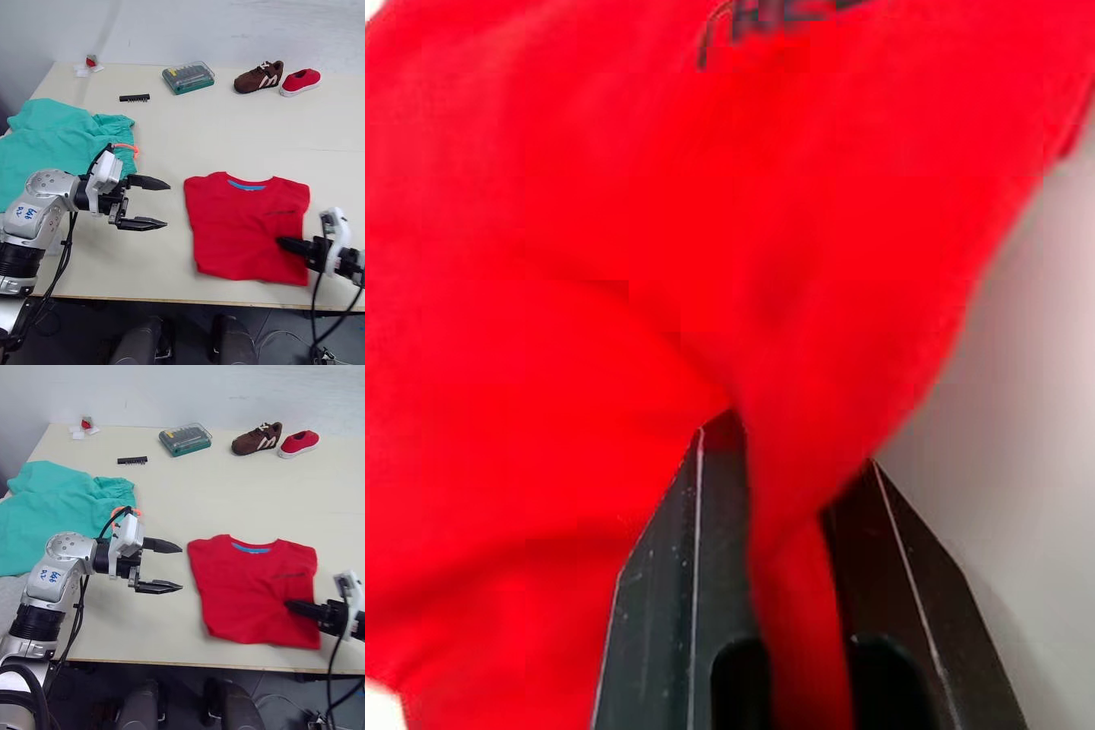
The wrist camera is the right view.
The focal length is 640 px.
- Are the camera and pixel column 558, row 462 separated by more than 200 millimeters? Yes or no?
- no
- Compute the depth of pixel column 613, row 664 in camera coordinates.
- 5.8 centimeters
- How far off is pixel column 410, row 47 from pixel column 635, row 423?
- 14.9 centimeters
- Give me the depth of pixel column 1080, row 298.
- 7.8 centimeters
